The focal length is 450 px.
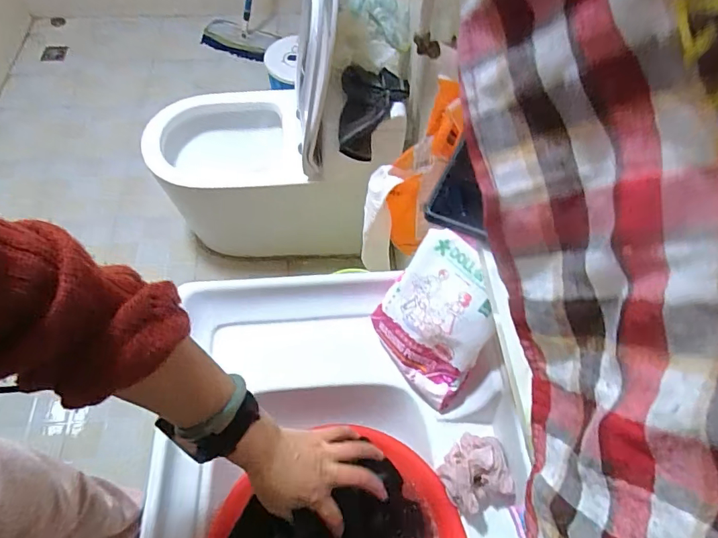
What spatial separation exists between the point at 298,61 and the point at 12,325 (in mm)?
1569

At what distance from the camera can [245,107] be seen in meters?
1.326

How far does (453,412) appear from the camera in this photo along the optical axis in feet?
2.062

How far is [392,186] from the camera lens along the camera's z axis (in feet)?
2.642

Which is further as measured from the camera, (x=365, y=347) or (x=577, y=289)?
(x=365, y=347)

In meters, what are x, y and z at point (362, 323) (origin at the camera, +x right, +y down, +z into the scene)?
(0.005, 0.085, 0.702)

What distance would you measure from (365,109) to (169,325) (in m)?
0.778

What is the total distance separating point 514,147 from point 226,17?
2129 millimetres

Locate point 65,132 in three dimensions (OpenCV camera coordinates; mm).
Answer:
(-1159, -539, 1789)

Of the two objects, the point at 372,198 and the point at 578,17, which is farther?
the point at 372,198

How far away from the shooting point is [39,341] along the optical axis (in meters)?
0.293

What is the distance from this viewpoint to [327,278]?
694mm

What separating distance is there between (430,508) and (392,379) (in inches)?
6.89

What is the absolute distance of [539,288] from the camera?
217mm

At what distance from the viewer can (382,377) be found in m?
0.672

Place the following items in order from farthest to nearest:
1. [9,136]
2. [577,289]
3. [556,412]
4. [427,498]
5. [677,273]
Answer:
[9,136], [427,498], [556,412], [577,289], [677,273]

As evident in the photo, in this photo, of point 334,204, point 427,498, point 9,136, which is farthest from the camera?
point 9,136

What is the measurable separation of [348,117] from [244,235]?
0.574m

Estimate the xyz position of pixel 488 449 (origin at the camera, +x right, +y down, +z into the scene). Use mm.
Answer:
(166, 231, 579)

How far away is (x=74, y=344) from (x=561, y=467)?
0.997 ft

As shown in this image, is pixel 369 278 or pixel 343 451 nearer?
pixel 343 451

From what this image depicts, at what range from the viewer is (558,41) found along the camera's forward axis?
175mm

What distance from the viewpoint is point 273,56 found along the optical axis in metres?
1.680
